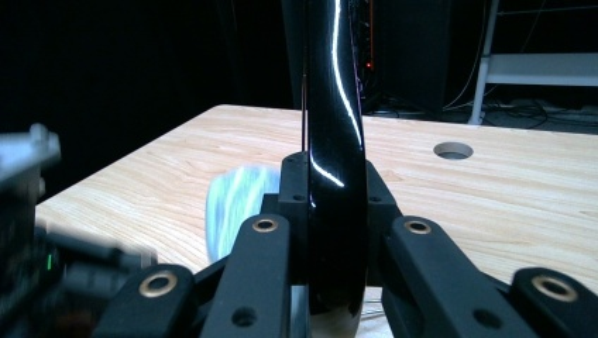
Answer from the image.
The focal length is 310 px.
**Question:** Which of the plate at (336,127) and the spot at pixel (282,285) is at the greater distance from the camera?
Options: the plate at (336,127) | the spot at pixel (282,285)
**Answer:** the plate at (336,127)

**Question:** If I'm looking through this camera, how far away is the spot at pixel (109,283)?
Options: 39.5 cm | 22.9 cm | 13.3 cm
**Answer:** 13.3 cm

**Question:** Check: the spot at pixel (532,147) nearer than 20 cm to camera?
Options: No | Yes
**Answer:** No

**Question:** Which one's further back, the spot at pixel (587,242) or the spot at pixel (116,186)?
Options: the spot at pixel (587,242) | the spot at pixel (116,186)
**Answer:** the spot at pixel (116,186)

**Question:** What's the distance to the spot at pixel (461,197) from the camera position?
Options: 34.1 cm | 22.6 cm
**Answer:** 34.1 cm

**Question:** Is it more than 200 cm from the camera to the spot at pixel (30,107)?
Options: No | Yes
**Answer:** No

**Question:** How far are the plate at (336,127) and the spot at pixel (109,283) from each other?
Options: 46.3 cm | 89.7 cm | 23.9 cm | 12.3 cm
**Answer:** 12.3 cm

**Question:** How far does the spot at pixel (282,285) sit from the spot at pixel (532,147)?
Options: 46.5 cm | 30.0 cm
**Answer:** 46.5 cm

